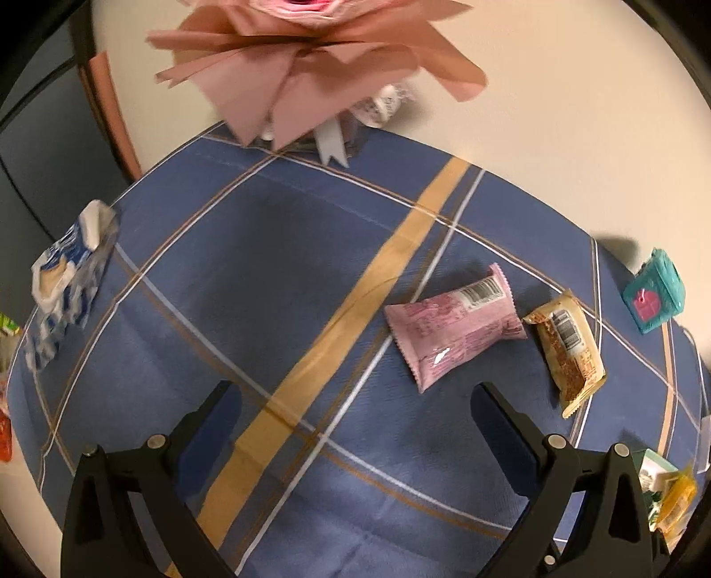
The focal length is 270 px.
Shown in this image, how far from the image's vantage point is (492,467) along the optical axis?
151mm

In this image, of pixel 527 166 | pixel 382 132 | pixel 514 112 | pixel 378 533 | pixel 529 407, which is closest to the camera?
pixel 378 533

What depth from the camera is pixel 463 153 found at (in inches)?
12.46

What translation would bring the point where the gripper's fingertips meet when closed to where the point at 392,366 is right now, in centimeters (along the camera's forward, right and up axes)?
(5.6, 2.7, -0.8)

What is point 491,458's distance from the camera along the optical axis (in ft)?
0.508

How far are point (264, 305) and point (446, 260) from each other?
0.160m

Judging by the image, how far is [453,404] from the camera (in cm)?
17.4

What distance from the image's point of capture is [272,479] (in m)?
0.144

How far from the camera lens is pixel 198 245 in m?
0.231

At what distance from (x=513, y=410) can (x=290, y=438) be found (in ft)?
0.444

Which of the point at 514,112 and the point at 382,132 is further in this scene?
the point at 382,132

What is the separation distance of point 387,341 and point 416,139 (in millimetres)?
309

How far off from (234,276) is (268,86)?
172 millimetres

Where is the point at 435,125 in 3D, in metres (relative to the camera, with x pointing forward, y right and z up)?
(0.306, 0.112, 0.249)

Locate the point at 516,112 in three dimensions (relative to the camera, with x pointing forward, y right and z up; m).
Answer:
(0.231, 0.202, 0.240)

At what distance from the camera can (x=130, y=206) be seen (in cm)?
26.4

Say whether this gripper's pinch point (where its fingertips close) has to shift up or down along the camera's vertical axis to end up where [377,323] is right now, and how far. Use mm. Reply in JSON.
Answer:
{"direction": "up", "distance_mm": 21}

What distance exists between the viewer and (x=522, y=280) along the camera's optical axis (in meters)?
0.227

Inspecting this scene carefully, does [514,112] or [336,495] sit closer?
[336,495]

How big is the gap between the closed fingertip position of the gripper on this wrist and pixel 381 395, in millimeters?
55

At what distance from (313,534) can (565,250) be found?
37.7 centimetres

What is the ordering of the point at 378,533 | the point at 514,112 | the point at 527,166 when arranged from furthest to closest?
1. the point at 527,166
2. the point at 514,112
3. the point at 378,533

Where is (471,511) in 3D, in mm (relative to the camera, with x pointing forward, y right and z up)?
(136, 81, -142)

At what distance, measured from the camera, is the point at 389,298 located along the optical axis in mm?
211

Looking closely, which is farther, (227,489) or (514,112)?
(514,112)

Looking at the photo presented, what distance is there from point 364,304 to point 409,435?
0.332 ft

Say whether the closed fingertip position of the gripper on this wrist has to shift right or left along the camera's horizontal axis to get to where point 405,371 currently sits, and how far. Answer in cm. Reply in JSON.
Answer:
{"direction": "right", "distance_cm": 3.6}
